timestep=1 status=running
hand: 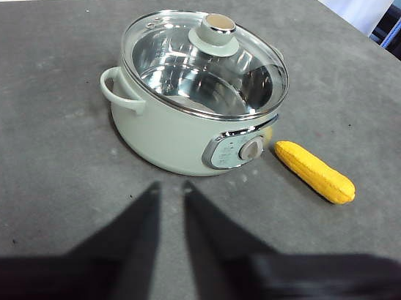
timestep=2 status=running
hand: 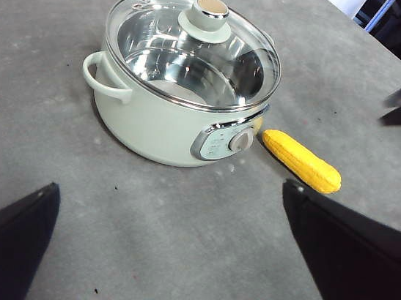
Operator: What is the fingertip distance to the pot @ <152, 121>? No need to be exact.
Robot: 0.26 meters
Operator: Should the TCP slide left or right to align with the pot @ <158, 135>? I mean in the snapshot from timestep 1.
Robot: left
